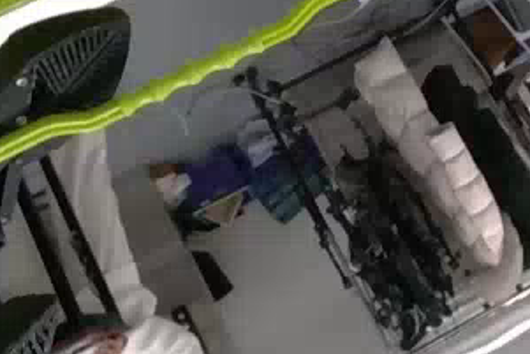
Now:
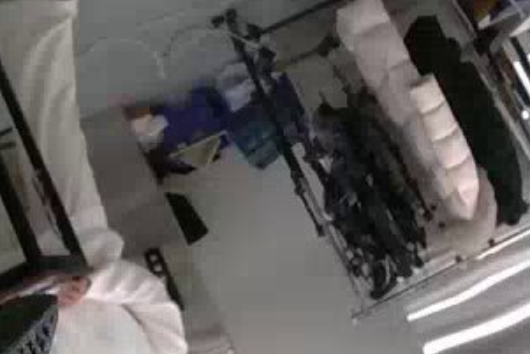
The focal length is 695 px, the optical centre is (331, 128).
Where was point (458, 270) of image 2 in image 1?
[487, 317]
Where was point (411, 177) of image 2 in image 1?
[435, 225]
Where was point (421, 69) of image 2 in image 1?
[440, 118]
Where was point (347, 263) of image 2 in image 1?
[375, 314]
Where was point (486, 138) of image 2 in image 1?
[508, 183]
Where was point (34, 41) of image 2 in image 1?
hidden
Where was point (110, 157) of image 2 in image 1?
[136, 217]
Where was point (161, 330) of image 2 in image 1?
out of view
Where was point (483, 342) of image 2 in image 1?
out of view
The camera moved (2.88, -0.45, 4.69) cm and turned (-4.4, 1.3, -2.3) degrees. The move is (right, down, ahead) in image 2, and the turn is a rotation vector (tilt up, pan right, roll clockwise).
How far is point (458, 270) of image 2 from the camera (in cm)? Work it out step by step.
In image 1: (487, 317)
Lens distortion: small
Without the rotation = (487, 317) rotated by (4.4, -1.3, 2.3) degrees = (461, 266)
Parallax in y = 266 − 270 = -4 px, too small to triangulate
Depth by eye ≈ 361.6 cm
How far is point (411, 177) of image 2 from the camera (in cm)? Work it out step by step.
In image 1: (435, 225)
Lens distortion: small
Without the rotation = (435, 225) rotated by (4.4, -1.3, 2.3) degrees = (415, 175)
Parallax in x = 415 − 411 = 4 px, too small to triangulate
Depth by eye ≈ 354.1 cm
